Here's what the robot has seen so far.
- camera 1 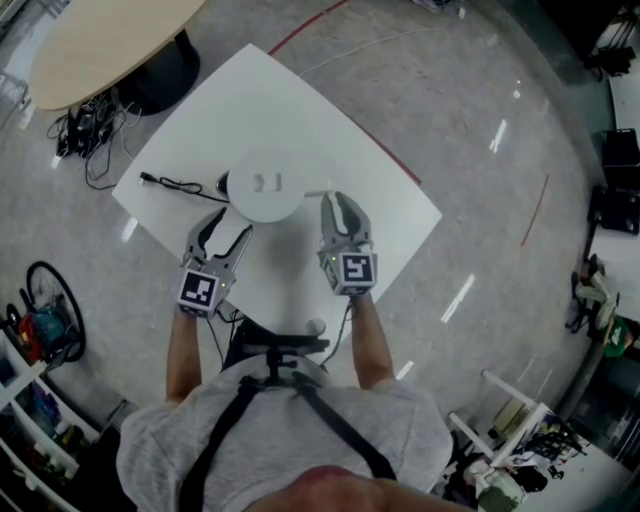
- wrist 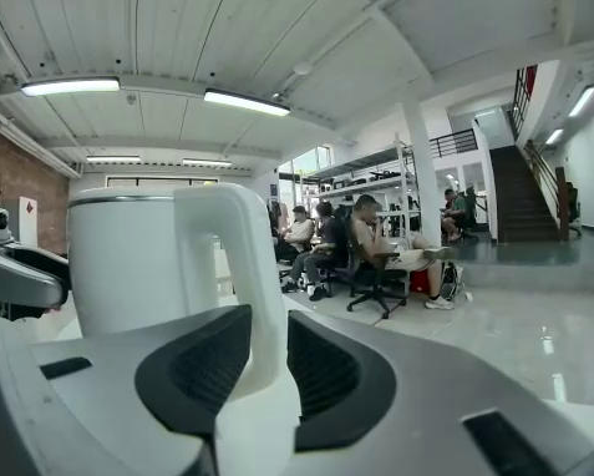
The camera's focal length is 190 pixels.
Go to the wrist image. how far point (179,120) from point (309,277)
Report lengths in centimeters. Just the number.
259
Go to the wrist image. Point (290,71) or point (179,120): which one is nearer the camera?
point (290,71)
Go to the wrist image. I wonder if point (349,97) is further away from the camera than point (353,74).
yep
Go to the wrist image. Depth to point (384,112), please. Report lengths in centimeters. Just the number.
199
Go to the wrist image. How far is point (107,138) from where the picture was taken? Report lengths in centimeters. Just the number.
176
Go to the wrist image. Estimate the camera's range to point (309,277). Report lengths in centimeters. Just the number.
184
